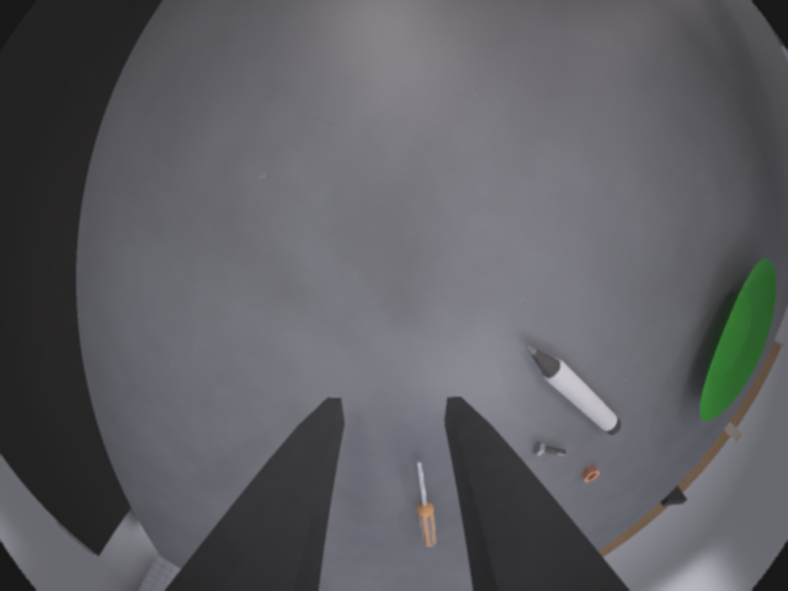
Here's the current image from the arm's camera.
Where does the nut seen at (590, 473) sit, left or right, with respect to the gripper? Right
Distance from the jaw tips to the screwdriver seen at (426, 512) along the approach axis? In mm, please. 19 millimeters
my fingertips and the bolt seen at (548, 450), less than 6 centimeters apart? No
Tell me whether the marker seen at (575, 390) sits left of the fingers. No
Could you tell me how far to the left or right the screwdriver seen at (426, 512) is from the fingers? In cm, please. Right by 2.2 centimeters
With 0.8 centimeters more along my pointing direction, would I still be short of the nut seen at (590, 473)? Yes
